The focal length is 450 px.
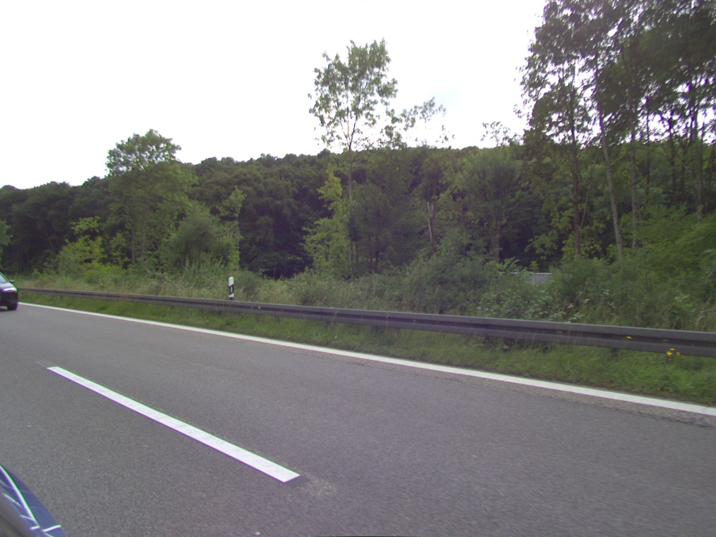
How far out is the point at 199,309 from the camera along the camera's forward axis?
13.7 meters

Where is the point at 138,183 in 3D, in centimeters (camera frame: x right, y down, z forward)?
(-2719, -1017, 5597)

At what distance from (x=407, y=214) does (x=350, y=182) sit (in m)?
5.44

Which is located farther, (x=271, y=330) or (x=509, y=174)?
(x=509, y=174)

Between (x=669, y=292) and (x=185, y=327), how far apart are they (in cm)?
1173

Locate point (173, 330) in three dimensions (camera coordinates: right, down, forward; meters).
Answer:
(-4.95, 1.61, 12.16)

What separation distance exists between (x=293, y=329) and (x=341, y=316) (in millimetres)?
1300

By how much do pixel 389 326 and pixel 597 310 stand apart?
4.12 meters

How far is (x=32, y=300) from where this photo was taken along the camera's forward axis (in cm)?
2464

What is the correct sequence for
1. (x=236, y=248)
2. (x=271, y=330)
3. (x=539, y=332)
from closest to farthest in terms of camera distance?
(x=539, y=332) < (x=271, y=330) < (x=236, y=248)

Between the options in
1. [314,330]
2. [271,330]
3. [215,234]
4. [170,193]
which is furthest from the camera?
[170,193]

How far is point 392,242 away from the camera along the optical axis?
26342 mm

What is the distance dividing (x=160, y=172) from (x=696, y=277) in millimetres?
59796

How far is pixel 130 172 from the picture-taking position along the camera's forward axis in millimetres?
54328

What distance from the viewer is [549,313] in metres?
7.97

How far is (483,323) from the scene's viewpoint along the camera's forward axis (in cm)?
732

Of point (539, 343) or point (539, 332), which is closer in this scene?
point (539, 332)

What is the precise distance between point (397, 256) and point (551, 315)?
18166 mm

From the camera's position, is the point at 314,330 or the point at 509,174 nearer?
the point at 314,330

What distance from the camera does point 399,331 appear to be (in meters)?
8.69

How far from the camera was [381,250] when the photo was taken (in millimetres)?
27747

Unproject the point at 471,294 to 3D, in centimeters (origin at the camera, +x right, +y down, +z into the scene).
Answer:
(259, 58, 1013)

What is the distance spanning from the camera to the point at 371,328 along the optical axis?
32.1ft
